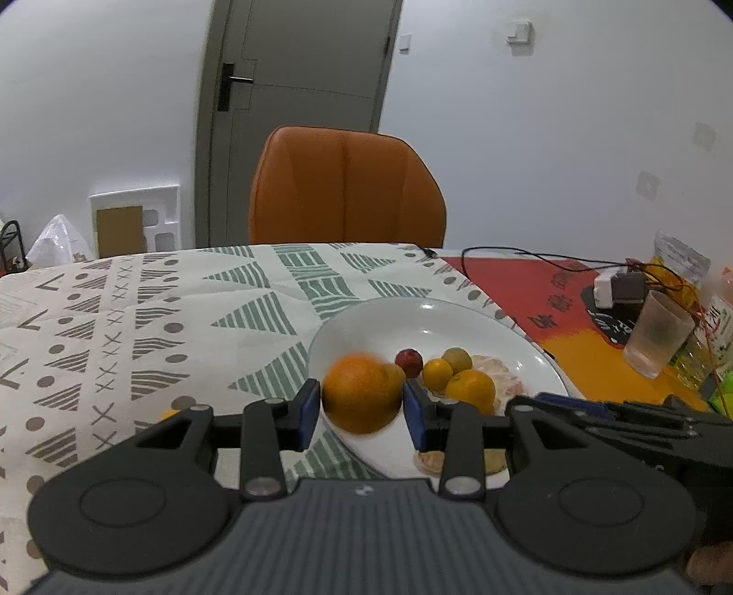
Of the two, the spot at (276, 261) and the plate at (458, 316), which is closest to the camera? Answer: plate at (458, 316)
